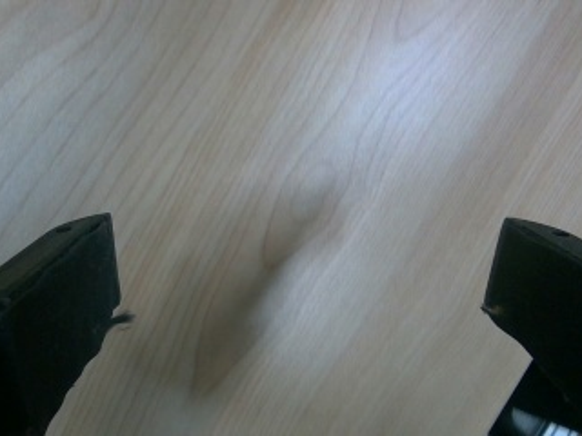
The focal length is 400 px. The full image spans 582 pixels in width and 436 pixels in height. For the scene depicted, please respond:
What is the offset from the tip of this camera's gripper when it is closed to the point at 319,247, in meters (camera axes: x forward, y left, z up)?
(0.036, -0.008, -0.004)

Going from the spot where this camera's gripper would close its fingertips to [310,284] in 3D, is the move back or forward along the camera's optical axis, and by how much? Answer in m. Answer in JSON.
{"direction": "forward", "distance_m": 0.036}

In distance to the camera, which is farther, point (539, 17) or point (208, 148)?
point (539, 17)

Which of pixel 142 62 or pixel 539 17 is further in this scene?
pixel 539 17

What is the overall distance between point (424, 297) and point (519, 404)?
7.2 cm

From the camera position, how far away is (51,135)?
125 mm

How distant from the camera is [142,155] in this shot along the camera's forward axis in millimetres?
132

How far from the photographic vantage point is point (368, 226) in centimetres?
15.3

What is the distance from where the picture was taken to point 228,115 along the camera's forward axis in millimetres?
138

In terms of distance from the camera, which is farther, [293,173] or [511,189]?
[511,189]

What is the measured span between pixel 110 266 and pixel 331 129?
0.093 m

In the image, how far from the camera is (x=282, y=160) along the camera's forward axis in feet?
0.471

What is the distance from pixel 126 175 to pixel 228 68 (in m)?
0.051

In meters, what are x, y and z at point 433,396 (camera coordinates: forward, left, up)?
(0.167, -0.059, -0.074)

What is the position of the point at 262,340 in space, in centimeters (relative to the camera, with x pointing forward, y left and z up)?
(14.8, 1.1, -4.6)

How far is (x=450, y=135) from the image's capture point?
0.516 ft

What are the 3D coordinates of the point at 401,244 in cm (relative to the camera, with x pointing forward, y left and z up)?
(15.7, -4.3, -1.0)

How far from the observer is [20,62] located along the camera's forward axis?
0.121 meters

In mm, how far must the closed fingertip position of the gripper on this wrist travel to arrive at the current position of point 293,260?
35

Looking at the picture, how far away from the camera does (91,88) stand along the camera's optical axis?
127mm

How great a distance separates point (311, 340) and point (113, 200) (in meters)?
0.089

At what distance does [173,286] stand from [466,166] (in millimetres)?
122

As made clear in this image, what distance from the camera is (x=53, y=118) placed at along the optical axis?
4.91 inches

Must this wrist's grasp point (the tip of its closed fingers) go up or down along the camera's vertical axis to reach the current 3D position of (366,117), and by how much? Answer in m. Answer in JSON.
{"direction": "up", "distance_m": 0.045}

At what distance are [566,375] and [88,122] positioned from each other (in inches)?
5.65
